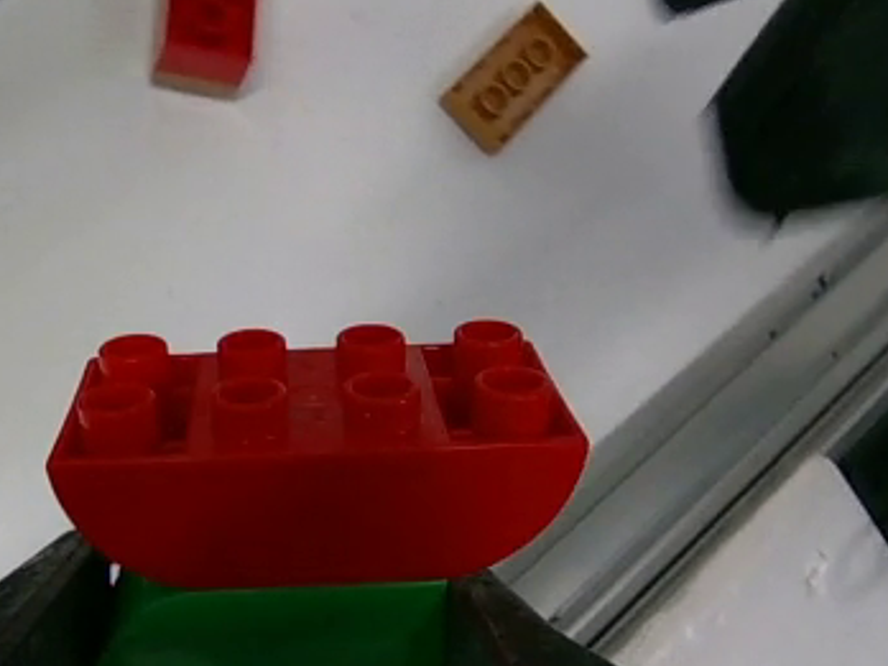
How far off is the red lego @ (261, 463) from whoever took this picture? In inches, please.
Answer: 4.6 in
i need the depth for the green lego @ (363, 641)
In inches, please.
Answer: 5.2 in
What is the true length of the red lego @ (261, 463), not its size in pixels? In inches, please.
Answer: 2.5 in
